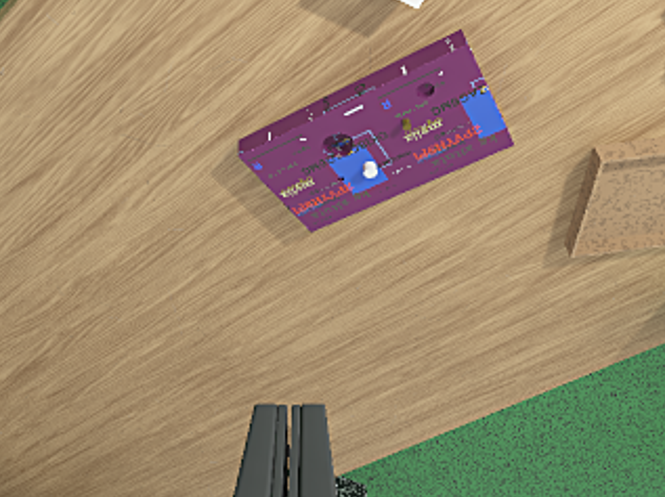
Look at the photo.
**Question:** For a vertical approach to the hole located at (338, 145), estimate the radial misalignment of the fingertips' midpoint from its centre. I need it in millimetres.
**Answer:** 204 millimeters

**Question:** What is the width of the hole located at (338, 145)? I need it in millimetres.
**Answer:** 24 millimeters

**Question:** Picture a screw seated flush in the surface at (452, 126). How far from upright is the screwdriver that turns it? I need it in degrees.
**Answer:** 0 deg

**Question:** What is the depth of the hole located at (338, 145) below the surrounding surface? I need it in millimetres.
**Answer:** 12 millimeters

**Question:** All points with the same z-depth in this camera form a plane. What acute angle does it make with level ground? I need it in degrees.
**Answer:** 52 deg

